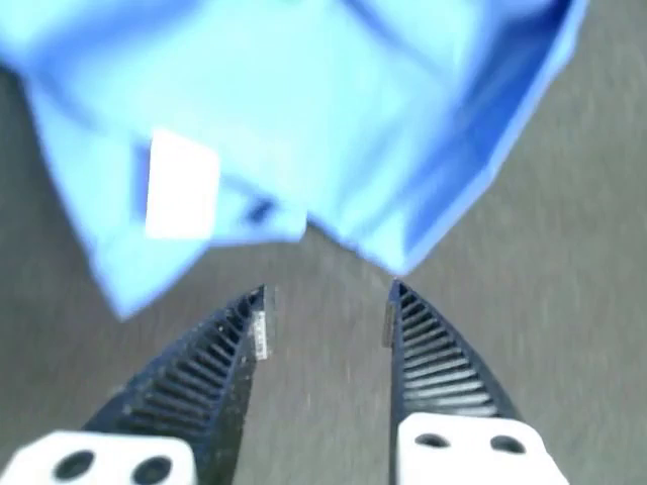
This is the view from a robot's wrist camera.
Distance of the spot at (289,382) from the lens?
Approx. 142 millimetres
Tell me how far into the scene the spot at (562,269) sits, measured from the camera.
Approx. 130 millimetres
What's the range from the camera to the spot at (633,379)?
Approx. 143 millimetres
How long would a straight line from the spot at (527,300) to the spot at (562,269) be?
Approx. 13 millimetres
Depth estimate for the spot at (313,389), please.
Approx. 143 millimetres
